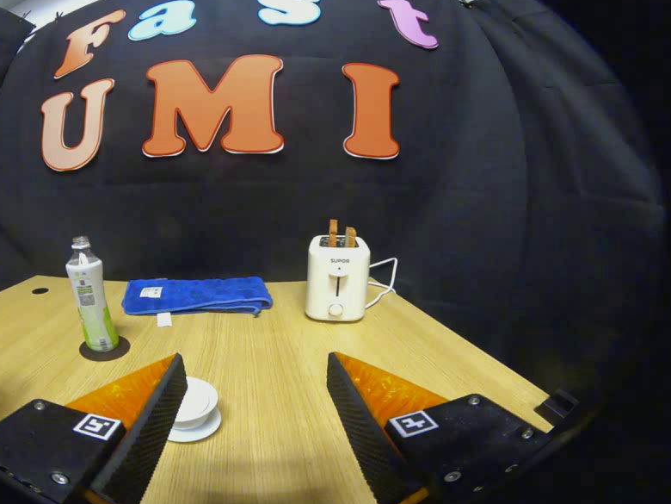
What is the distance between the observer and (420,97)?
2.374 feet

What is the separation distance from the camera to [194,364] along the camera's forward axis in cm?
36.0

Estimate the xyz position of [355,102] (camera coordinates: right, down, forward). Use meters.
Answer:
(0.089, -0.468, 0.680)

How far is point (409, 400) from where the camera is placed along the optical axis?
98 mm

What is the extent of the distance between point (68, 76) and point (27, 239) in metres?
0.66

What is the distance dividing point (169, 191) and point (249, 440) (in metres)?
0.68

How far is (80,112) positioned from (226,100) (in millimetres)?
477

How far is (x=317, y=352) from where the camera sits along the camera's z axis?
0.46 metres

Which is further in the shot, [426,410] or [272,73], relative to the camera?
[272,73]

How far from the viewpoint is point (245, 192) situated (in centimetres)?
68.7

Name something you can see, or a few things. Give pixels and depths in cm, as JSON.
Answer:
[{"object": "blue towel", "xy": [197, 295], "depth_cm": 58.9}, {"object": "dark coaster", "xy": [91, 354], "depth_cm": 28.9}, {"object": "white toaster", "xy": [337, 276], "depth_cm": 56.3}]

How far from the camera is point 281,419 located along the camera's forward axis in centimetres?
28.0

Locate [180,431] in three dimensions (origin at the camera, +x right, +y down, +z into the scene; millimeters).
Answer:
(-139, 221, 197)

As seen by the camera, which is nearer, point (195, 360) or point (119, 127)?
point (195, 360)

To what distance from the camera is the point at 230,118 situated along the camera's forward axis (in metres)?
0.61

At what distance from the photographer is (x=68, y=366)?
23.5 centimetres

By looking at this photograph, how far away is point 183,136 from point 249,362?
0.64 meters

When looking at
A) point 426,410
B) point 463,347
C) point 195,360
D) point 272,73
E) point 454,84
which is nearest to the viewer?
point 426,410
